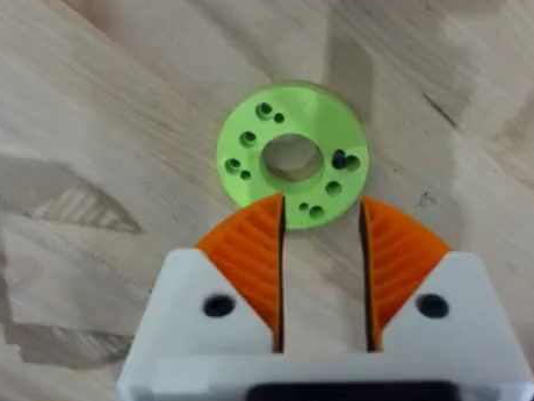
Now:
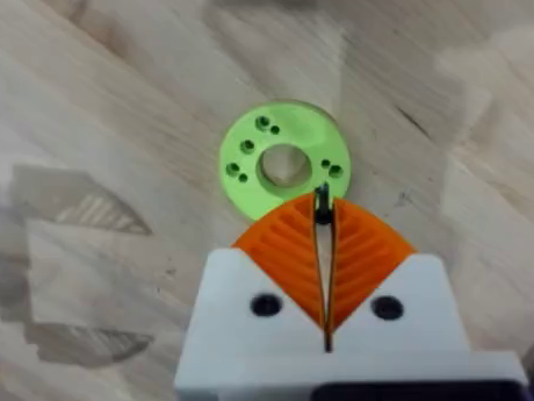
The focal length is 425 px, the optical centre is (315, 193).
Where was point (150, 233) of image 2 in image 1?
[139, 230]
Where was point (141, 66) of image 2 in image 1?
[126, 42]
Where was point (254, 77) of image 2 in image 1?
[260, 57]
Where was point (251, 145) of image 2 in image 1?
[252, 137]
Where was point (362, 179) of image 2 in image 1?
[381, 176]
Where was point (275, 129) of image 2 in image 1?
[279, 118]
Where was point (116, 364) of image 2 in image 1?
[106, 366]
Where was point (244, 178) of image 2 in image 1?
[246, 175]
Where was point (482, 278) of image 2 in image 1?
[506, 284]
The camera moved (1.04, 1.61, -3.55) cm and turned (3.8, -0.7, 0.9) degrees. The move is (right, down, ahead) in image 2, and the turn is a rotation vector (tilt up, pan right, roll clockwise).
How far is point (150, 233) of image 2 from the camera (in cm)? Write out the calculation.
Match in image 1: (139, 230)
Lens distortion: small
Corrected for the turn = (139, 230) rotated by (-3.8, 0.7, -0.9) degrees = (144, 261)
Shift in y = 261 − 233 = 28 px
Pixels from centre = 261 − 193 = 68 px
Depth = (focal length × move down − pixels from centre × move ahead) ÷ shift = (425 × 1.61 − 68 × (-3.55)) ÷ 28 = (684.25 − (-241.4)) ÷ 28 = 925.65 ÷ 28 = 33.1 cm
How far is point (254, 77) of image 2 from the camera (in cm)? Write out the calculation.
Match in image 1: (260, 57)
Lens distortion: small
Corrected for the turn = (260, 57) rotated by (-3.8, 0.7, -0.9) degrees = (264, 88)
Shift in y = 88 − 77 = 11 px
Pixels from centre = 88 − 193 = -105 px
Depth = (focal length × move down − pixels from centre × move ahead) ÷ shift = (425 × 1.61 − (-105) × (-3.55)) ÷ 11 = (684.25 − 372.75) ÷ 11 = 311.5 ÷ 11 = 28.3 cm
